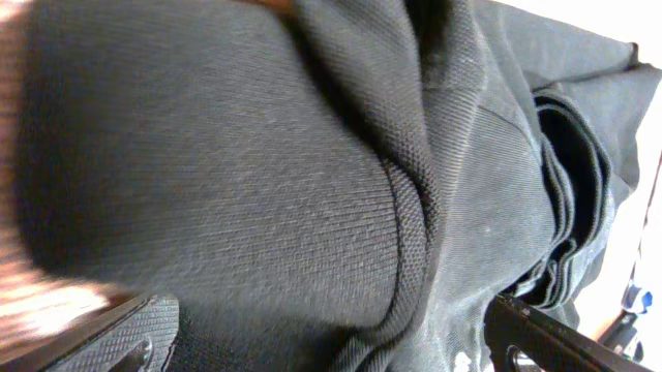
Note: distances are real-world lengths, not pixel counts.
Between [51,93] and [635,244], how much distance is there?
25.17 inches

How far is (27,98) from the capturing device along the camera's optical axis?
6.9 centimetres

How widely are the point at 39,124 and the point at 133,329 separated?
0.160 feet

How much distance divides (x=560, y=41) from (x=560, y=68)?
16mm

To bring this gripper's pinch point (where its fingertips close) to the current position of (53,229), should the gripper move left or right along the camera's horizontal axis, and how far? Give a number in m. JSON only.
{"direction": "left", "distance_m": 0.060}

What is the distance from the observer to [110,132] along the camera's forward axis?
0.071 metres

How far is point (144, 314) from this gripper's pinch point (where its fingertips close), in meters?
0.047

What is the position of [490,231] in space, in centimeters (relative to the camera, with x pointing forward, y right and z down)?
(13.1, 6.2, 1.8)

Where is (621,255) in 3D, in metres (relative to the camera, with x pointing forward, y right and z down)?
(0.438, 0.381, 0.091)

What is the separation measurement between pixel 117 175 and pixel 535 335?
3.82 inches

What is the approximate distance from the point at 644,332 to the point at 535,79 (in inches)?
23.06

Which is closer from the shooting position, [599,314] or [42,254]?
[42,254]

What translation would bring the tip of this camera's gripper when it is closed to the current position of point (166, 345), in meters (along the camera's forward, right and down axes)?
(-0.005, -0.044, 0.009)

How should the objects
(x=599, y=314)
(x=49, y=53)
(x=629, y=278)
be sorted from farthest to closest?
(x=629, y=278), (x=599, y=314), (x=49, y=53)

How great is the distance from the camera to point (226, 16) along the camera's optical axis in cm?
8.1

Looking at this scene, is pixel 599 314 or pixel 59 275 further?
pixel 599 314

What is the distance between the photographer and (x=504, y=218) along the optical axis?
0.134 metres

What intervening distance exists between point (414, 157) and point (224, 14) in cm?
5.8

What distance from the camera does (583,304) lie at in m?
0.384

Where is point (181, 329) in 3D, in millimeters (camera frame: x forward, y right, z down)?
(93, -42, 40)

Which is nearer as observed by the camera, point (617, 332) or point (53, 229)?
point (53, 229)

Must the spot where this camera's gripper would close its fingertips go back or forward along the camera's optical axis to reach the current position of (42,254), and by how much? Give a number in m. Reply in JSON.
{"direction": "back", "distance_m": 0.021}

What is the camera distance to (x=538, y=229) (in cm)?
15.2

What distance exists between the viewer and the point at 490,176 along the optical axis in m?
0.123

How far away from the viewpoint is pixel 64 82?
0.069 m

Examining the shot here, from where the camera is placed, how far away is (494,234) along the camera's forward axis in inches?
5.24

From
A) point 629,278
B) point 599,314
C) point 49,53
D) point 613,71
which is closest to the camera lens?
point 49,53
